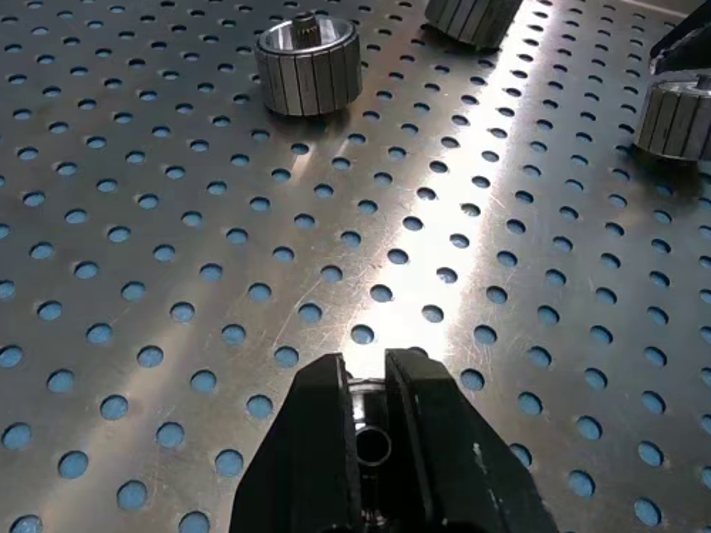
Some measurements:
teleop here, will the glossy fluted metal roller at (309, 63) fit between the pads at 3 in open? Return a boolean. True
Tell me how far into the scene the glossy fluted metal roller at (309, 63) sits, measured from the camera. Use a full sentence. In this image, the depth of the glossy fluted metal roller at (309, 63) is roughly 0.190 m.
